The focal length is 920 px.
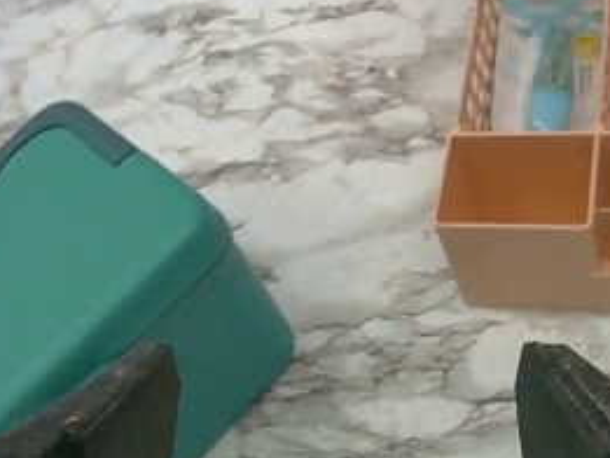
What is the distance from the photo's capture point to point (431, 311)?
0.560 m

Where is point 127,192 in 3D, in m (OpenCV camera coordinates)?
(-0.089, -0.018, 0.477)

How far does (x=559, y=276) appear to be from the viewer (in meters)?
0.499

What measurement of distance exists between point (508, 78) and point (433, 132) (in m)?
0.067

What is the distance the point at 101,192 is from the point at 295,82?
0.265 meters

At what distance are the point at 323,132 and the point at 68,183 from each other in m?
0.230

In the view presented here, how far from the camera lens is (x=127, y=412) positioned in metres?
0.122

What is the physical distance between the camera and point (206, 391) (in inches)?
20.42

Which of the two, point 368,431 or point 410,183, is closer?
point 368,431

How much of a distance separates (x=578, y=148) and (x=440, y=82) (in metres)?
0.186

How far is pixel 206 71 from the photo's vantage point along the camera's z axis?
0.752m

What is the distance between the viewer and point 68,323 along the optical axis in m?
0.440

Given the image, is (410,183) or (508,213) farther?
(410,183)

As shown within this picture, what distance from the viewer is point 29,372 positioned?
43.2 centimetres

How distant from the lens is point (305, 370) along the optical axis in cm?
56.6

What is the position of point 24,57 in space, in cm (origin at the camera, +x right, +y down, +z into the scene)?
(-24.7, -15.2, 84.2)

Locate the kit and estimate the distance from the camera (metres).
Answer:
[22,290], 0.461 metres

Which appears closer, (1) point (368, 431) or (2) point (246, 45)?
(1) point (368, 431)
